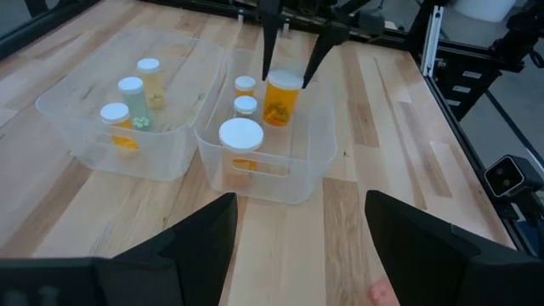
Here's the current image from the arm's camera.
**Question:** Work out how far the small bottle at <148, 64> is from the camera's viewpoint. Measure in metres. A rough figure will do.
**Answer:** Roughly 0.35m

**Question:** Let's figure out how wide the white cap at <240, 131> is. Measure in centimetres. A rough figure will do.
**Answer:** Roughly 4cm

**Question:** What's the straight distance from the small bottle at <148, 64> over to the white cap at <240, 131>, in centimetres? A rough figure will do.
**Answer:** Roughly 17cm

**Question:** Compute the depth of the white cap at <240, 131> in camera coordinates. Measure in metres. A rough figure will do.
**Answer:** Roughly 0.28m

